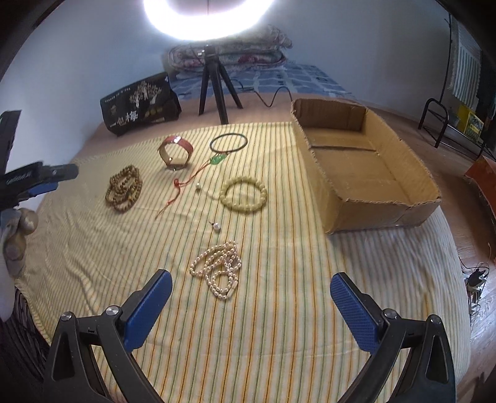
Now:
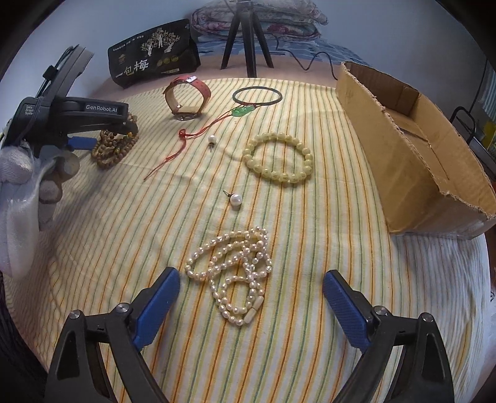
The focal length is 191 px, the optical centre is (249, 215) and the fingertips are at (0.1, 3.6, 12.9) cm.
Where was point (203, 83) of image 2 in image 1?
[186, 141]
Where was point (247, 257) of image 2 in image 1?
[226, 259]
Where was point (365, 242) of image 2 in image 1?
[305, 242]
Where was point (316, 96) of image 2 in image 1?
[275, 134]
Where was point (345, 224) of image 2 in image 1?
[290, 232]
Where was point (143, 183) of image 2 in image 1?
[155, 220]
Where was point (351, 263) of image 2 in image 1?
[294, 256]
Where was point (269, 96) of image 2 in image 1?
[238, 142]
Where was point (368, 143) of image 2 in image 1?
[308, 170]
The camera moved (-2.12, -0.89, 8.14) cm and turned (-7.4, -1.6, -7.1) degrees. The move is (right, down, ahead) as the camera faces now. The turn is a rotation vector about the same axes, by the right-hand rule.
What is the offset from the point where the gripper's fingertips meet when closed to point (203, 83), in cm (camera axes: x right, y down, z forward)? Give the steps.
In image 1: (186, 141)
Lens distortion: too large to triangulate
Estimated depth ≈ 17.9 cm
Right of the camera ≈ -5.4 cm
Down from the camera ≈ -15.4 cm
From the fingertips = (right, down, depth) - fingertips = (-5.4, -15.4, 17.9) - (0.1, 3.6, 12.9) = (-5.5, -19.0, 5.0) cm
Is that point where the fingertips would close? no
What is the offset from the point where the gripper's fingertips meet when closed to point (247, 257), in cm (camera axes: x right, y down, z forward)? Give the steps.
In image 1: (226, 259)
Lens distortion: small
With the camera's turn undone = (226, 259) rotated by (7.4, 1.6, 7.1) degrees = (228, 231)
Shift in y = 231 - 257 = -26 px
Pixels from centre = 231 - 215 = 16 px
Depth = (focal length · move down - pixels from centre · move ahead) / shift = (191 · (-0.89) - 16 · 8.14) / (-26) = (-169.99 - 130.24) / (-26) = -300.23 / (-26) = 11.5 cm
Right of the camera = (x - centre x) · depth / focal length = (247 - 249) · 11.5 / 191 = -0.1 cm
Down from the camera = (y - centre y) · depth / focal length = (257 - 215) · 11.5 / 191 = 2.5 cm
From the fingertips = (right, down, depth) - fingertips = (-0.1, 2.5, 11.5) - (0.1, 3.6, 12.9) = (-0.2, -1.1, -1.4) cm
Is that point where the fingertips would close? maybe
